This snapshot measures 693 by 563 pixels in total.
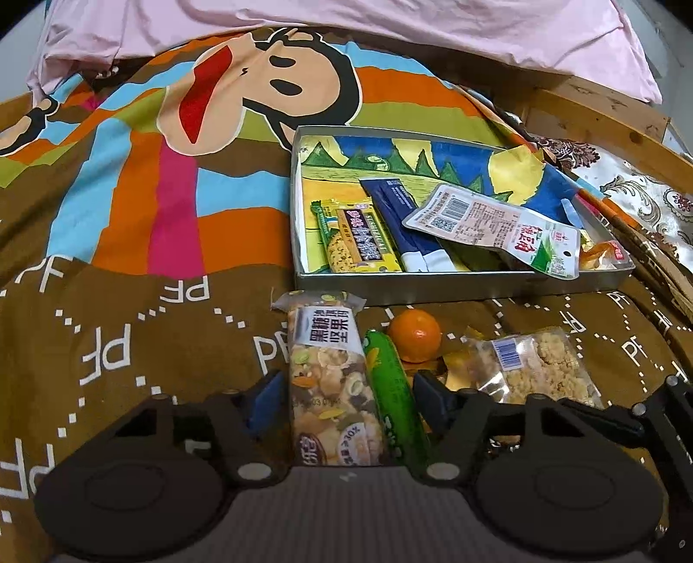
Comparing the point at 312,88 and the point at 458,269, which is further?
the point at 312,88

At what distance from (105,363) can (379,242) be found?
8.20 inches

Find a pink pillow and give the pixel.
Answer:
(361,13)

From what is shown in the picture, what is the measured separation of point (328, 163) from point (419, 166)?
0.383ft

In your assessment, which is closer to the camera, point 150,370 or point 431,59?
point 150,370

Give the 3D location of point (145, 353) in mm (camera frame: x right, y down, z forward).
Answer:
(-93, 24, 124)

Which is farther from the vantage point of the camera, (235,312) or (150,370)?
(235,312)

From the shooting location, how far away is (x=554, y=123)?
1.830 feet

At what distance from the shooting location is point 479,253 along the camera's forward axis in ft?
0.812

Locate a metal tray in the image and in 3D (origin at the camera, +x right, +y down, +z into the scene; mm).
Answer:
(458, 285), at (78, -11, 220)

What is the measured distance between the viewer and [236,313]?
0.178m

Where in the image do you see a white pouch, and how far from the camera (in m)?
(494, 225), 0.265 m

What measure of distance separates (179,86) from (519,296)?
0.414 meters

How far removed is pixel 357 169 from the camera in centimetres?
35.7

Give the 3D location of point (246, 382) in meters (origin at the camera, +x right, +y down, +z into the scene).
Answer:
(-0.048, 0.038, 0.141)

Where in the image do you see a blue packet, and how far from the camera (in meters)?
(394, 209), 0.295 meters

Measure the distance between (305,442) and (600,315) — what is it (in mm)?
281

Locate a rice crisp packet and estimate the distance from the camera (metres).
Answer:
(530, 368), 0.165 metres

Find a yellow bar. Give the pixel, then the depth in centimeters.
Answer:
[359, 242], 25.2 centimeters

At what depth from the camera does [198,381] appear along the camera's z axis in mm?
126

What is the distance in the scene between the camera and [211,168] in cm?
27.9

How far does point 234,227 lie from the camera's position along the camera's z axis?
0.798 feet

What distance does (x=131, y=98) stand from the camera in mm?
294
